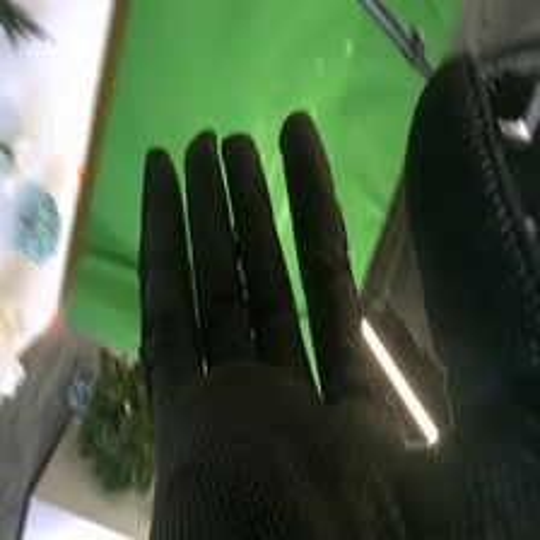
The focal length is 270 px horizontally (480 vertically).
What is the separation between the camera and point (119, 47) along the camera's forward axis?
36.7 centimetres

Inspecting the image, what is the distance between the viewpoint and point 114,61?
36.3cm

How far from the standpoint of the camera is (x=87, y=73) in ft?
1.023

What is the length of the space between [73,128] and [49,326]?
0.165m

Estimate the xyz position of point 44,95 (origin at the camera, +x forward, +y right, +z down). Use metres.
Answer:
(0.254, -0.215, -0.092)

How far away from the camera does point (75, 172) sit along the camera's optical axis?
337mm

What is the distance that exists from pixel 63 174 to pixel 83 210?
7.0 cm

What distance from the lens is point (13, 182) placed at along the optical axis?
24.4 cm

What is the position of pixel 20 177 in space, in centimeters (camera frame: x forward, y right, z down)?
(25.1, -23.4, -4.8)

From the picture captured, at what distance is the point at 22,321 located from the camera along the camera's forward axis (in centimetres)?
30.9

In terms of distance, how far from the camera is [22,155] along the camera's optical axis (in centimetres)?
24.7

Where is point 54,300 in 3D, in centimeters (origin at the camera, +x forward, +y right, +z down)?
(36.3, -29.4, 2.4)

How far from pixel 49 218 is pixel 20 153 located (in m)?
0.063

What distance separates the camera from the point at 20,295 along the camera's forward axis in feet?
0.963

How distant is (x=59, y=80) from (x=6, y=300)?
0.448 ft

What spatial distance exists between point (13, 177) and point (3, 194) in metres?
0.011

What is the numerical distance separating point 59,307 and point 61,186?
0.393 ft

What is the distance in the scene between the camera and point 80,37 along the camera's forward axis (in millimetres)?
283
